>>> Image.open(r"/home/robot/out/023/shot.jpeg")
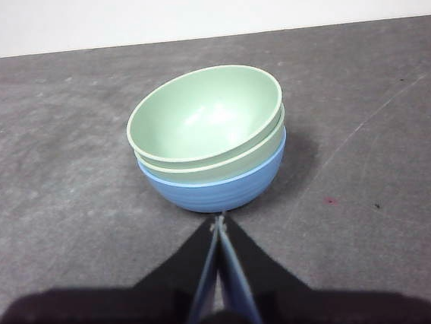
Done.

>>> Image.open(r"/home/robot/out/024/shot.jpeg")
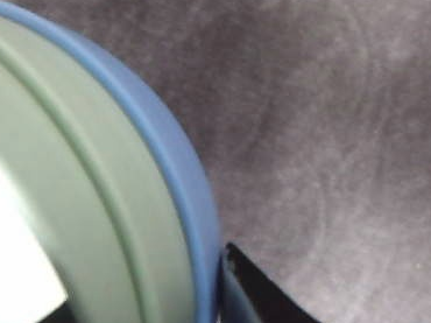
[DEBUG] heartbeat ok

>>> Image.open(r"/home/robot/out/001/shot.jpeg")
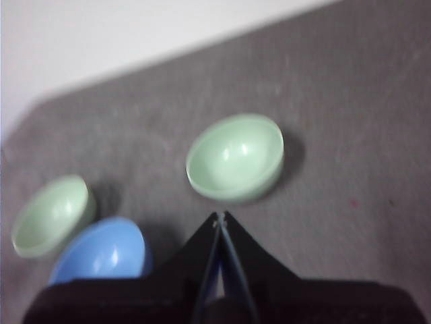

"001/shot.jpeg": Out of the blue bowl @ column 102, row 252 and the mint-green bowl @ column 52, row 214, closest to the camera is the blue bowl.
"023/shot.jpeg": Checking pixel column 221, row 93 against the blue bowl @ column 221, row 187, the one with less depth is the blue bowl @ column 221, row 187.
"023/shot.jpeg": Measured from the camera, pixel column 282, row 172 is 341mm away.
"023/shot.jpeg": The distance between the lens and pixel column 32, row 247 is 315mm.
